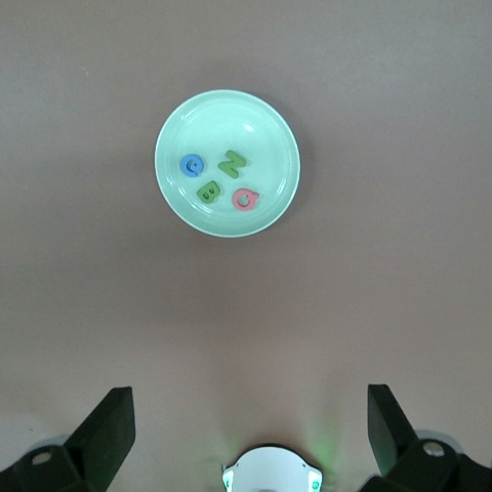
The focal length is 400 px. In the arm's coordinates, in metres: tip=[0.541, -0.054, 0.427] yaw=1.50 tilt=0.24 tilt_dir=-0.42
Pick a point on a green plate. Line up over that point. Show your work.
Green plate: at (255, 124)
Where the gripper would land: (290, 193)
Error right in the picture ≈ -0.047 m
Error up in the picture ≈ 0.090 m
Picture right, in the arm's axes = (cos(yaw), sin(yaw)) = (cos(1.50), sin(1.50)) = (0.071, 0.997)
Picture up, in the arm's axes = (-sin(yaw), cos(yaw)) = (-0.997, 0.071)
Move = error right × picture right + error up × picture up = -0.047 × (0.071, 0.997) + 0.090 × (-0.997, 0.071) = (-0.093, -0.040) m
New position = tip + move = (0.541, -0.054) + (-0.093, -0.040) = (0.448, -0.094) m
Distance to move = √((-0.093)² + (-0.040)²) = 0.101 m
Lined up before the move (within 0.02 m)? 0.101 ≥ 0.02, so no
